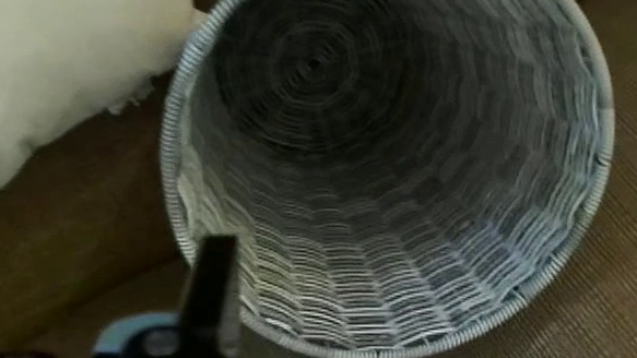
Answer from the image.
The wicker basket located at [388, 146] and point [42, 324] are 350 millimetres apart.
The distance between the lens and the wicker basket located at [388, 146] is 734 millimetres.
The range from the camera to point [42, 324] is 711 millimetres.
